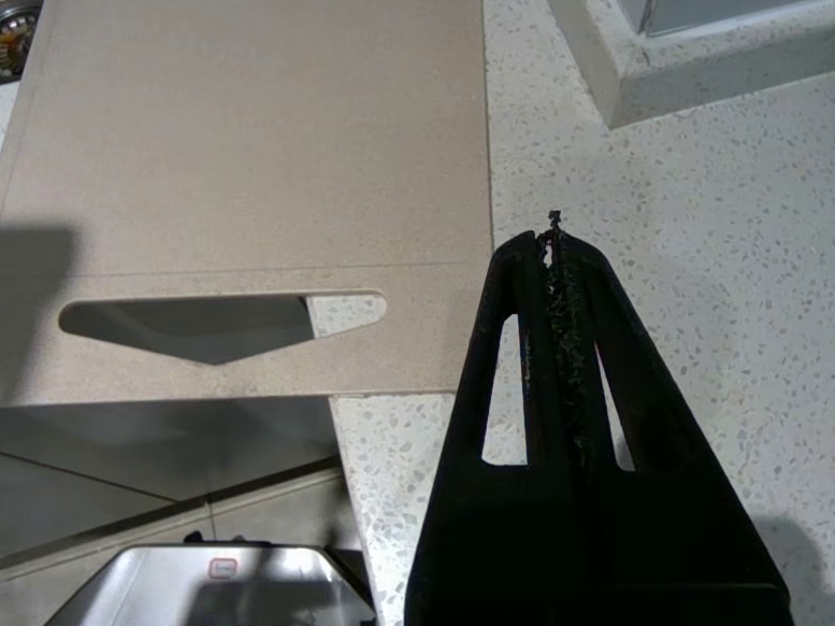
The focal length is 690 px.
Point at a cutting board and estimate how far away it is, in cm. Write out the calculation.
Pixel: (246, 147)
Opposite edges: (2, 149), (486, 149)
Apparent span = 486 - 2 = 484 px
Physical span ≈ 25.1 cm
Distance = focal length * physical span / apparent span = 690 * 25.1 / 484 = 35.8 cm
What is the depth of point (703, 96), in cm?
35.5
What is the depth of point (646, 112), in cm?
35.4
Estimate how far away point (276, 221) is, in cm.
33.6
